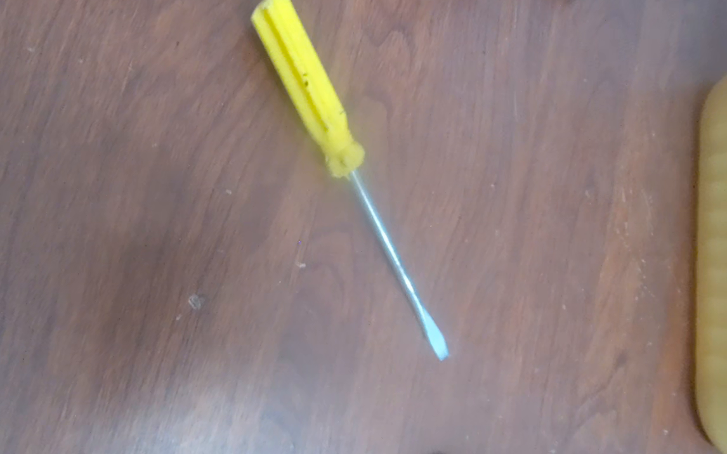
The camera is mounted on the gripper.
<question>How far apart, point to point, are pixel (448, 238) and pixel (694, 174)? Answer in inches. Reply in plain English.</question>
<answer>The segment joining pixel (448, 238) and pixel (694, 174) has a length of 7.5 in.</answer>
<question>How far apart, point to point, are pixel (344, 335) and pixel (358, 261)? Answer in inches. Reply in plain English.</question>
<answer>The segment joining pixel (344, 335) and pixel (358, 261) has a length of 1.2 in.</answer>
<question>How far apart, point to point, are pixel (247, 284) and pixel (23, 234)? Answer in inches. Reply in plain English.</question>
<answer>The segment joining pixel (247, 284) and pixel (23, 234) has a length of 3.2 in.</answer>
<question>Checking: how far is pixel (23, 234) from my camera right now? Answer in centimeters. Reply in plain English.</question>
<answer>Seen from the camera, pixel (23, 234) lies at a depth of 12.1 cm.</answer>
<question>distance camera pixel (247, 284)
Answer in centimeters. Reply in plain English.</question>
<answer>Pixel (247, 284) sits 16.2 cm from the camera.</answer>
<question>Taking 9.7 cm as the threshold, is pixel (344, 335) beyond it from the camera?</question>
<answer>Yes</answer>
